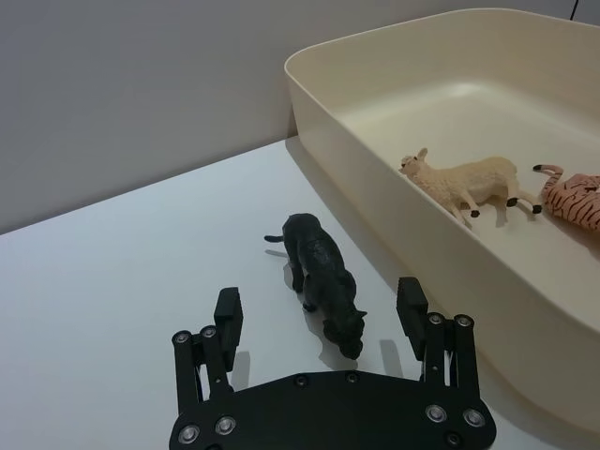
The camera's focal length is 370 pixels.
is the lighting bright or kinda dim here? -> kinda dim
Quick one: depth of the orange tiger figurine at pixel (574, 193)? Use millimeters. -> Around 237 millimetres
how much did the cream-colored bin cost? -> can't tell from the photo
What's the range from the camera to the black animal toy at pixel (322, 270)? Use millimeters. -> Around 187 millimetres
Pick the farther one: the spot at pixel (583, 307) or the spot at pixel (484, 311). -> The spot at pixel (583, 307)
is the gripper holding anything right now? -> no, it's empty
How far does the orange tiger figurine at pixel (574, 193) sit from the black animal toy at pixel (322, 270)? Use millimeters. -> Around 178 millimetres
